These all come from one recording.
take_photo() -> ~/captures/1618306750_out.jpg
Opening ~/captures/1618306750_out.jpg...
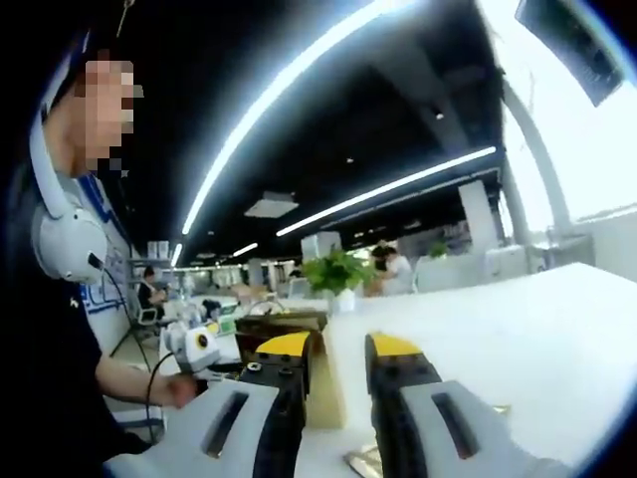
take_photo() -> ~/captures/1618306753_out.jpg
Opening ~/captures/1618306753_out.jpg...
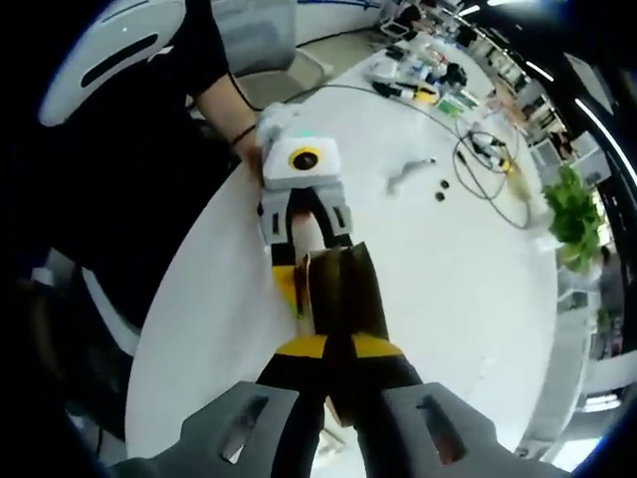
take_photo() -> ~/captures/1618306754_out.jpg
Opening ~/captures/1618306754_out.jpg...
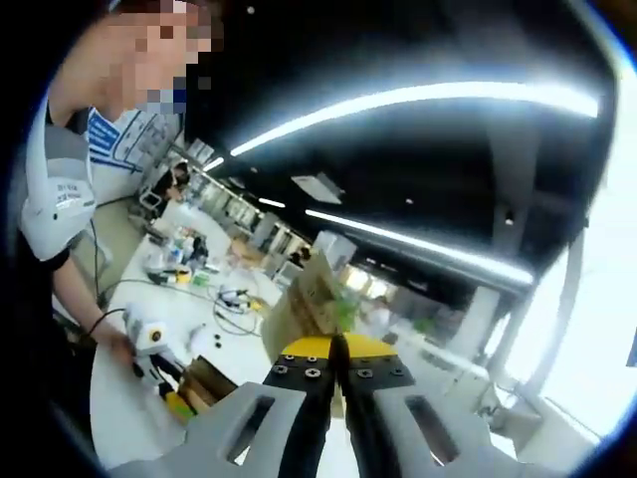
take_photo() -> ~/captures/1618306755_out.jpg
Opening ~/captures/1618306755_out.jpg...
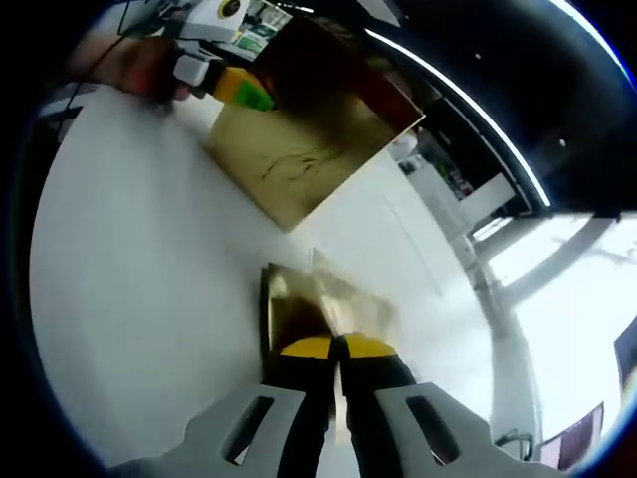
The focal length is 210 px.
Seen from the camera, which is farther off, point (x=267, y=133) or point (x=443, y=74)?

Point (x=443, y=74)

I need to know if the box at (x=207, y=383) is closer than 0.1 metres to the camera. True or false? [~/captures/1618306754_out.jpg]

False

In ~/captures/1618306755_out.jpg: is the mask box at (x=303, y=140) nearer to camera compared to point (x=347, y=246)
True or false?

True

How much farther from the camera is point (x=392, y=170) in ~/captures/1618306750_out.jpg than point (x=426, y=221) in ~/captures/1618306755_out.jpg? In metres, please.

3.13 metres

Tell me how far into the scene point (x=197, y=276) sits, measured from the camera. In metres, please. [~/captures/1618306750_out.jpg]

Roughly 4.84 metres

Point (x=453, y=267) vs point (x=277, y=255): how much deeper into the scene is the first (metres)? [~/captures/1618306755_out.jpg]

Roughly 0.58 metres

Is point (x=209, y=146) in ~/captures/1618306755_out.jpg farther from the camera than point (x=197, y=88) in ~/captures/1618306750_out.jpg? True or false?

False

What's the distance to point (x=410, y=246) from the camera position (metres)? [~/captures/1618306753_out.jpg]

Roughly 0.34 metres

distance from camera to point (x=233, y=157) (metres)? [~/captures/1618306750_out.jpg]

Roughly 2.75 metres

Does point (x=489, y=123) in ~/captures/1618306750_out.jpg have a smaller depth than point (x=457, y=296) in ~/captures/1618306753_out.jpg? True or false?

False

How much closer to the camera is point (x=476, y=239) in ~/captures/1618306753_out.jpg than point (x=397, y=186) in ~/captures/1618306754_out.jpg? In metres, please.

2.86 metres

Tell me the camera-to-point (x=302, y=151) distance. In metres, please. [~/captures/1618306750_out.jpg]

Roughly 3.01 metres

